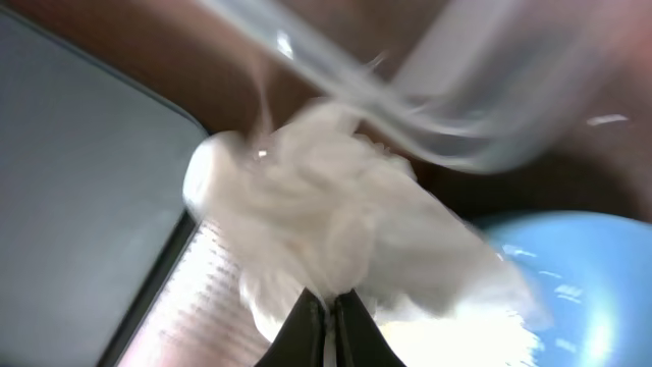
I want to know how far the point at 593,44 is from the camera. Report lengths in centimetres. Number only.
18.3

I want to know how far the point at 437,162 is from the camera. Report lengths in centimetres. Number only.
18.2

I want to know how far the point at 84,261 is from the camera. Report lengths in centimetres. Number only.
16.3

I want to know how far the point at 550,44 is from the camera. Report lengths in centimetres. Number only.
17.9

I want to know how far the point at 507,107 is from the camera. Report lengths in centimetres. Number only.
18.2

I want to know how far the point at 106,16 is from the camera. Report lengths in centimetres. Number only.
14.3

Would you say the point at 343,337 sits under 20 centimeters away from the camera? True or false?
true

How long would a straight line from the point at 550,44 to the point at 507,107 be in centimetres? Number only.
4.0

